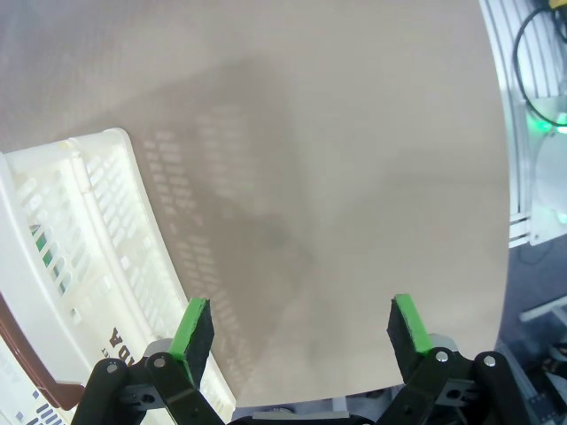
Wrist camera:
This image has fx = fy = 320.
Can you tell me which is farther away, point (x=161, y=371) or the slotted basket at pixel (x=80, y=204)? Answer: the slotted basket at pixel (x=80, y=204)
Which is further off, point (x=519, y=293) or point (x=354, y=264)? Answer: point (x=519, y=293)
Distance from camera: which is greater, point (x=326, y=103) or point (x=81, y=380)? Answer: point (x=326, y=103)
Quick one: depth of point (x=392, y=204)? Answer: approx. 29.2 centimetres
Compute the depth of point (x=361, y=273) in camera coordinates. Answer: approx. 31.6 centimetres
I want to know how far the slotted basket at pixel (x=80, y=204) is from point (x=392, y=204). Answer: approx. 26.6 centimetres
